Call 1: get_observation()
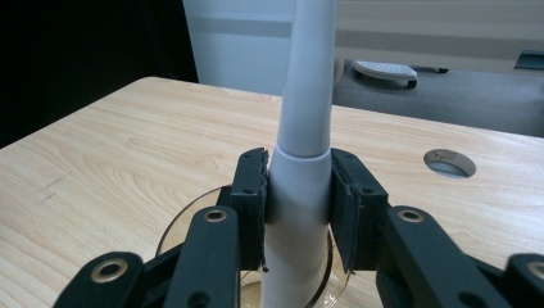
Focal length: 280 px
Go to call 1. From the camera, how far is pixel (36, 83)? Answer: 108.5 cm
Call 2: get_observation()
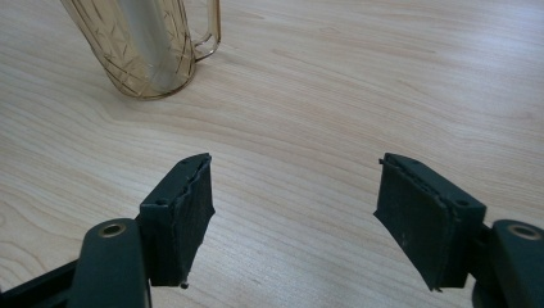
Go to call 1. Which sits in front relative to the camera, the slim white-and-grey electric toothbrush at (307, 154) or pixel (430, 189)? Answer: the slim white-and-grey electric toothbrush at (307, 154)
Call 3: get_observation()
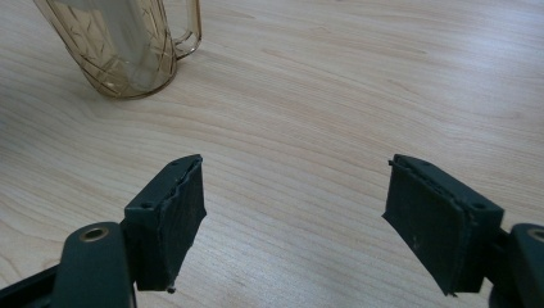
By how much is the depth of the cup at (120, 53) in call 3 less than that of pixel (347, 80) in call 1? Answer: 156.6 cm
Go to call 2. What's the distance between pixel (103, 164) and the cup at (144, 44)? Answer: 8.8 cm
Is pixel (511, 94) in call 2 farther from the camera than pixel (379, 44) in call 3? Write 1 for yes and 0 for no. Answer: 0
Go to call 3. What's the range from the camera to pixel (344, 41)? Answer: 27.0 cm
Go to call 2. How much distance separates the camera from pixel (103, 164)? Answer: 18.8 cm
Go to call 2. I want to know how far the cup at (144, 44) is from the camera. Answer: 19.4 cm
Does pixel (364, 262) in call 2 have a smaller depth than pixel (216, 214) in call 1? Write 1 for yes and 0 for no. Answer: 0
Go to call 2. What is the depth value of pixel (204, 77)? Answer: 24.2 cm
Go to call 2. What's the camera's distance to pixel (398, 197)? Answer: 9.0 cm
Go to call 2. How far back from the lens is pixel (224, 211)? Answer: 16.6 cm
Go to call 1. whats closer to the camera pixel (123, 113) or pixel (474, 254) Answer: pixel (474, 254)
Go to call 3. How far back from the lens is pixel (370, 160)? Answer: 18.2 cm
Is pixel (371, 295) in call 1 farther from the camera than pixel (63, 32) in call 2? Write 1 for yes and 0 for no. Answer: 0
